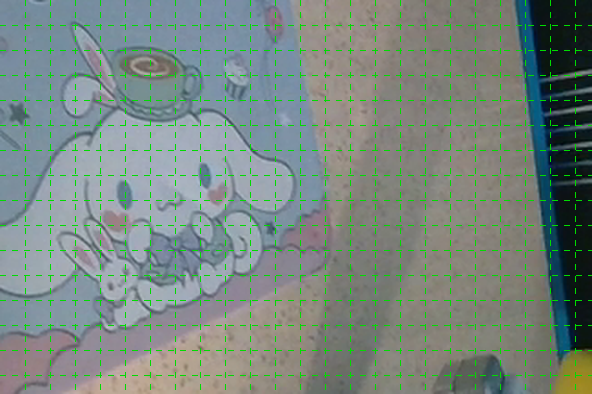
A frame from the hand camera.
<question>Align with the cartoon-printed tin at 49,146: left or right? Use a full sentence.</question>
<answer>The cartoon-printed tin at 49,146 lies to the gripper's left.</answer>
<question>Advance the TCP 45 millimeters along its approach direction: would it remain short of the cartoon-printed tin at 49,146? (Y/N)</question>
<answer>Y.</answer>
